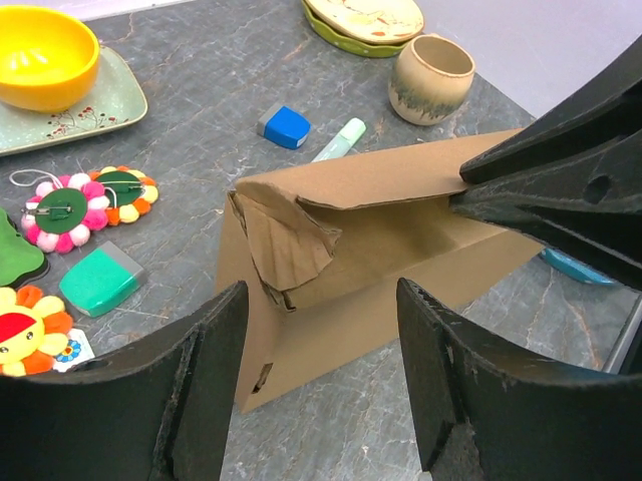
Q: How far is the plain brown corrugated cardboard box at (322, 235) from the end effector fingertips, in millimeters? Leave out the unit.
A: 22
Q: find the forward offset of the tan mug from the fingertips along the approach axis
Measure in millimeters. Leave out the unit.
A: 363
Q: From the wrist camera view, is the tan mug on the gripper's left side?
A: No.
